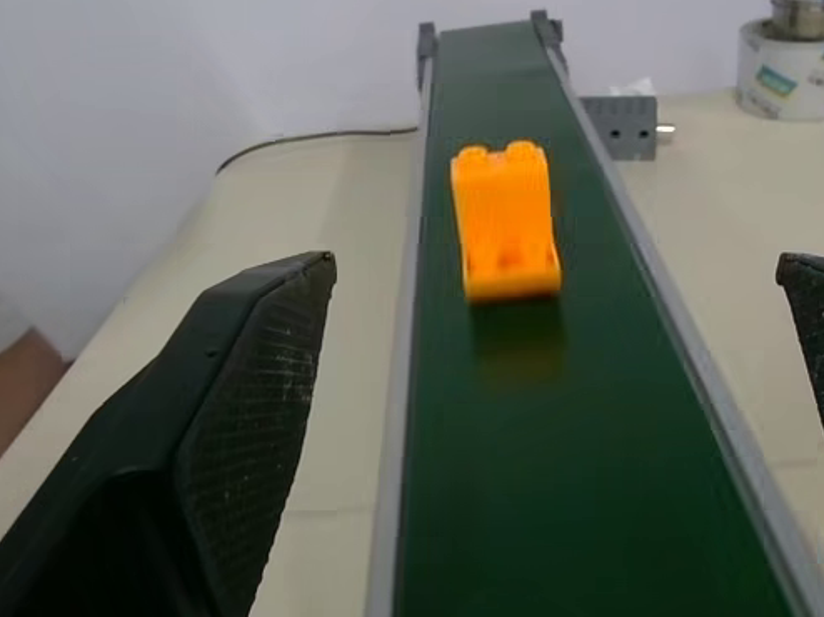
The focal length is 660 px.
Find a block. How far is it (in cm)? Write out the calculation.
Position in the image: (507, 224)
Edge pixels: (497, 151), (513, 297)
Size in the image = sqrt((513 - 497)^2 + (297 - 151)^2) = 147 px
Actual size ≈ 4.6 cm
Depth = focal length * actual size / size in the image = 660 * 4.6 / 147 = 20.7 cm
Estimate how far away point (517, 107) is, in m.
0.378
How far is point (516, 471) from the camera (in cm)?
15.3
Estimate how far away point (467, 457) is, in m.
0.158
